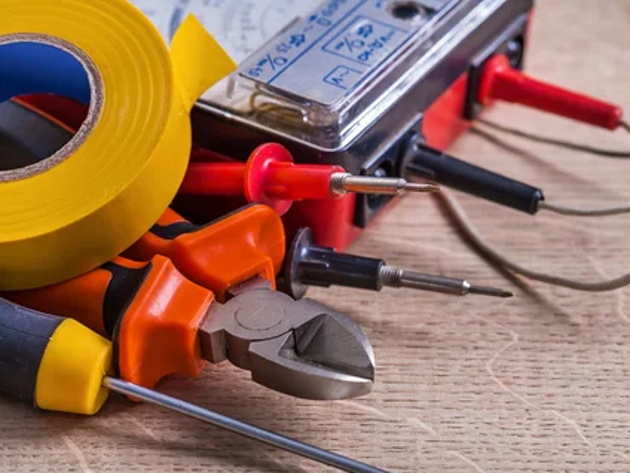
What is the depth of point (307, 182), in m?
0.718
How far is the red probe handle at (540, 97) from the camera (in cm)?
78.9
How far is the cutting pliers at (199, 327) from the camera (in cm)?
69.2
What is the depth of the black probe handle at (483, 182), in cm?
75.2
